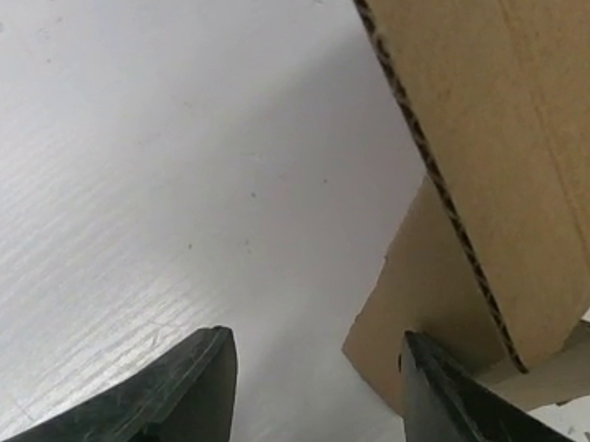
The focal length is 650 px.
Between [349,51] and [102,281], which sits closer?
[102,281]

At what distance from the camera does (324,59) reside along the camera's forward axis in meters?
0.246

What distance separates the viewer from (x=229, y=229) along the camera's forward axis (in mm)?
222

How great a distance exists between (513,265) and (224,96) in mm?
164

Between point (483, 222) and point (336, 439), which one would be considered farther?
point (336, 439)

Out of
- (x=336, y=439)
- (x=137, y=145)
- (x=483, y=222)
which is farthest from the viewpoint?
(x=137, y=145)

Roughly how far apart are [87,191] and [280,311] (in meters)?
0.076

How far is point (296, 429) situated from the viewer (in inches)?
8.05

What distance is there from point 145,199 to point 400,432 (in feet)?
0.381

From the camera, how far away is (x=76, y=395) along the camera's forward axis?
20.1 centimetres

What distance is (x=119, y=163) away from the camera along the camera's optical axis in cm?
22.5

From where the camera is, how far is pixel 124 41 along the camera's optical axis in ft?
0.785

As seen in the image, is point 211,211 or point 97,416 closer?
point 97,416

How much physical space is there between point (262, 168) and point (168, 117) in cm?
3.7

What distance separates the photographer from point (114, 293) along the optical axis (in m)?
0.212

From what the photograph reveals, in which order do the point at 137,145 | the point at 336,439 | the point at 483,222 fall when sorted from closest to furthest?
1. the point at 483,222
2. the point at 336,439
3. the point at 137,145

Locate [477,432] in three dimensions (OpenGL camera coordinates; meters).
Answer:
(0.024, -0.028, -0.082)

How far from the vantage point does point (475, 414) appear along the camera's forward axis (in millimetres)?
89

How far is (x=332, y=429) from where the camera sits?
0.675 feet

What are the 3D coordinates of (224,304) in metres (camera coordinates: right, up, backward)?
(-0.023, -0.028, -0.214)

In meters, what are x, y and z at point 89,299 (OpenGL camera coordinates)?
(-0.066, -0.026, -0.210)

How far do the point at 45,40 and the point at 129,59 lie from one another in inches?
1.16

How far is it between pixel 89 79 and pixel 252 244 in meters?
0.082
